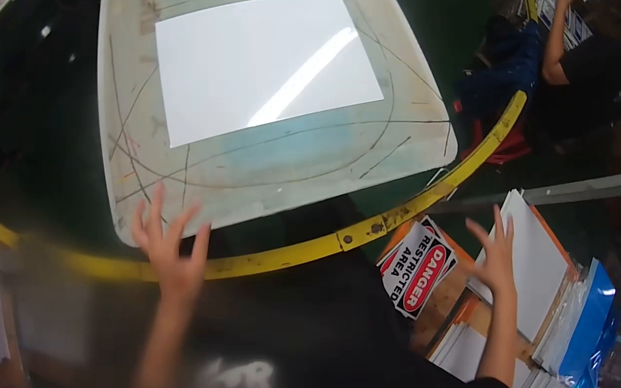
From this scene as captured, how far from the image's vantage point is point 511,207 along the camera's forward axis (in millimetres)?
602

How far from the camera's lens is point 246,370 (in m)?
0.236

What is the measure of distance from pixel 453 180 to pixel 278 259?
0.442 meters

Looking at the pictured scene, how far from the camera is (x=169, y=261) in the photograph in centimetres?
30.8

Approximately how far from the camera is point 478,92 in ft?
3.201

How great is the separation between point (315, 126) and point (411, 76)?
214 millimetres

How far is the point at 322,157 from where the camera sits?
0.465 meters

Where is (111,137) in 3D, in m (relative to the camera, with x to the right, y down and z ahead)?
(-0.319, -0.091, 0.409)

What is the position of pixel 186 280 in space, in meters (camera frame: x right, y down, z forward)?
(-0.137, 0.096, 0.309)

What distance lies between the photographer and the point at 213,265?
1.836 feet

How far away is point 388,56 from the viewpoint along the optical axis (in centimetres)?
50.1

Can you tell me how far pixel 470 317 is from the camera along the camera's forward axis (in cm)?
58.5

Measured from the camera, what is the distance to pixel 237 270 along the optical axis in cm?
56.1

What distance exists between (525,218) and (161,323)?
0.758 m

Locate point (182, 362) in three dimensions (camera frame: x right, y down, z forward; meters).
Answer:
(-0.148, 0.200, 0.296)
